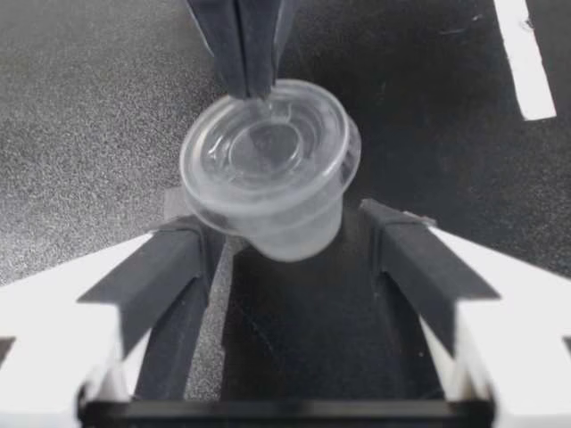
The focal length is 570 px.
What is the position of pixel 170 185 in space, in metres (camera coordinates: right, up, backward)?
(-0.037, 0.012, -0.187)

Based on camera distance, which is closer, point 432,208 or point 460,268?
point 460,268

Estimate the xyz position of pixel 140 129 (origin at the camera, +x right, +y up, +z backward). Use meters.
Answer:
(-0.050, 0.033, -0.199)

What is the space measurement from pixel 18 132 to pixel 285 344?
13.3cm

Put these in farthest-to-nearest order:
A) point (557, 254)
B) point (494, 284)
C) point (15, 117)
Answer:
point (15, 117) > point (557, 254) > point (494, 284)

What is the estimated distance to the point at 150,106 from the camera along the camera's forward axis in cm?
20.2

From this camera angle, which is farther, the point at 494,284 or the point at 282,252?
the point at 282,252

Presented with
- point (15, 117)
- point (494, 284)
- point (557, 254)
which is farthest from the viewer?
point (15, 117)

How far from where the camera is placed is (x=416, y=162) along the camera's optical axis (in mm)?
169

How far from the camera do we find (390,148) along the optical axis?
17.3 cm

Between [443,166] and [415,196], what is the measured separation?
0.041ft

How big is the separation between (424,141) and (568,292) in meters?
0.10

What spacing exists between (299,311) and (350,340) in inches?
0.65

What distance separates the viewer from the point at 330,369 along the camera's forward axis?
0.15 meters

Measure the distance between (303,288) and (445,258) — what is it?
8.1cm

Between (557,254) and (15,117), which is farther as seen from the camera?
(15,117)

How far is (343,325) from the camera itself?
0.16 meters

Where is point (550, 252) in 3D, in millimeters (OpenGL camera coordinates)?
(71, -8, -150)

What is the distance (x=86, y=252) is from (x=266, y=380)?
0.244 ft

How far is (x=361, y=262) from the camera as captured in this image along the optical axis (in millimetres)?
162

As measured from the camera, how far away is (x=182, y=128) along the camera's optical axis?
0.19 meters

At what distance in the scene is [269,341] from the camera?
0.524 ft

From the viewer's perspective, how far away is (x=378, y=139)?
175 mm
